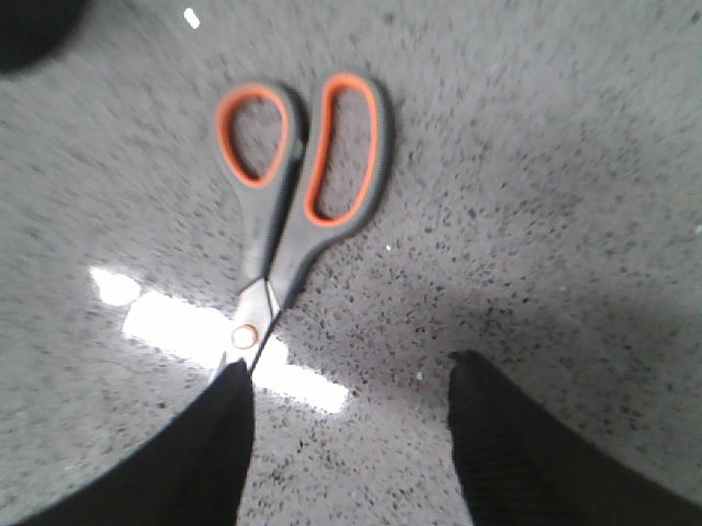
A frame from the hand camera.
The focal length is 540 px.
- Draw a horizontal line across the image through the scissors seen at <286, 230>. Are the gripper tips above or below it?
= below
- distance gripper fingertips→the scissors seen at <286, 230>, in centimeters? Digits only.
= 11.9
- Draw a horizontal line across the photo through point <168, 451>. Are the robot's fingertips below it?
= no
